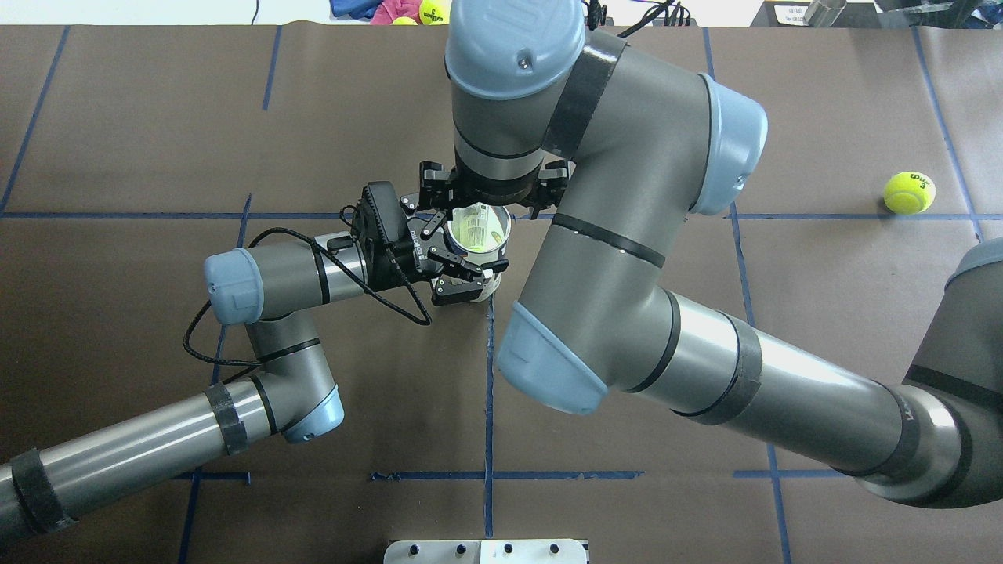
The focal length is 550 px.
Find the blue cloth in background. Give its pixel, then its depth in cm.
(340, 9), 117.5 cm
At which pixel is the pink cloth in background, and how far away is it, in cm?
(389, 10), 115.8 cm
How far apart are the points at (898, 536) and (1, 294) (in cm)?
134.1
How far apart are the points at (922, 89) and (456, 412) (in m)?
1.005
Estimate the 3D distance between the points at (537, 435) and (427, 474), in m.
0.162
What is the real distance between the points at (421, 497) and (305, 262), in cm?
37.1
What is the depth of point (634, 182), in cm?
31.1
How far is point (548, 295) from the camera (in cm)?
32.4
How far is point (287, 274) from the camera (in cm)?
55.8
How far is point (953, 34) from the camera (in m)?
1.035
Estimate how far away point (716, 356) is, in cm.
34.6
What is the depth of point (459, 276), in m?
0.662
